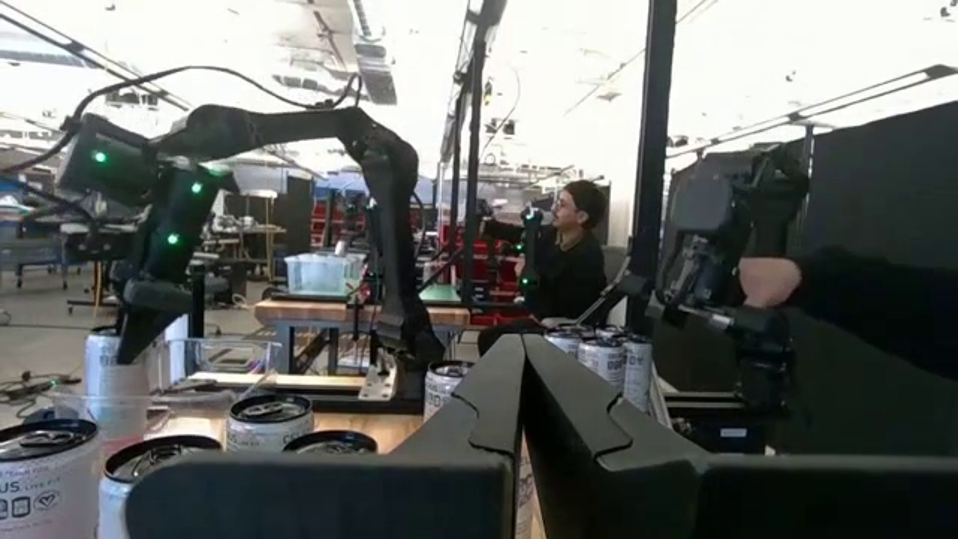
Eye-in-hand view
Which direction of camera yaw, left or right, would take the dark can at <318, 440> farther from the middle of the image? Answer: right
Turn this photo upside down. Is the dark can at <318, 440> then to the left or right of the gripper? Answer: right
If the gripper moved sideways into the soda can at <271, 418>, which side of the gripper, left or right, would trail behind the contact, as the camera sees it? Answer: right
